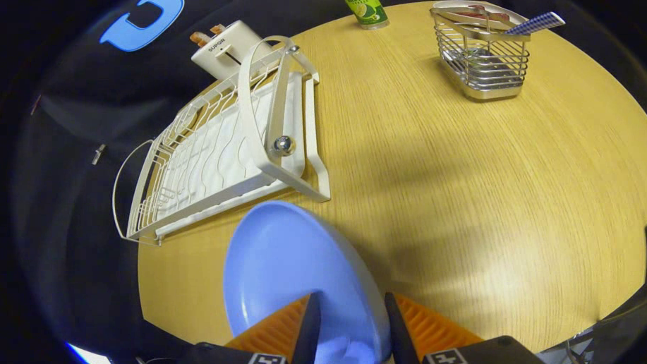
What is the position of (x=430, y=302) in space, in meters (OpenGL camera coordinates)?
(0.079, -0.104, -0.138)

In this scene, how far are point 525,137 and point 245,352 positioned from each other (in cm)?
27.1

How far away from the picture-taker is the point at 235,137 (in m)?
0.36

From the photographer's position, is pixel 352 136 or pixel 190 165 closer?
pixel 352 136

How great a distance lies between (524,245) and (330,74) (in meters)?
0.36

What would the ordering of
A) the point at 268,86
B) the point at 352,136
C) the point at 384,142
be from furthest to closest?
the point at 268,86, the point at 352,136, the point at 384,142

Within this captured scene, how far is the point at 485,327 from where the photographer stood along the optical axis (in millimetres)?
104

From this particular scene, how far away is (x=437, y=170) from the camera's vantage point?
18.7 cm

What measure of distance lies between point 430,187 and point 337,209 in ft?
0.29

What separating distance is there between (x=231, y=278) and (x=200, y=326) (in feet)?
0.54

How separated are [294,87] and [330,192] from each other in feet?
0.73

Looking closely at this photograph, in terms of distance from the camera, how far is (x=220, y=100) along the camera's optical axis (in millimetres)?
403

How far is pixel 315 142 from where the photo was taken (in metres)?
0.25

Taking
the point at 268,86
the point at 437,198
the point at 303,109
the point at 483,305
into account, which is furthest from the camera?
the point at 268,86

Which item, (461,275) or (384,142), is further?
(384,142)

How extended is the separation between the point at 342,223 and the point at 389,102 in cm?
17.1

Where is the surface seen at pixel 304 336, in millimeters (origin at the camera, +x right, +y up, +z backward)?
(-12, -82, -85)

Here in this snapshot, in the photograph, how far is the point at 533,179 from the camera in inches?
5.33

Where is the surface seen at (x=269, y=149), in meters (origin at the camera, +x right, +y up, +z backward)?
(-0.037, 0.025, -0.152)

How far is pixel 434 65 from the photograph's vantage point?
0.25m

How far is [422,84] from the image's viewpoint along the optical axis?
244 mm

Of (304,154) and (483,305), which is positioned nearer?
(483,305)

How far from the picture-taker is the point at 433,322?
0.09 metres
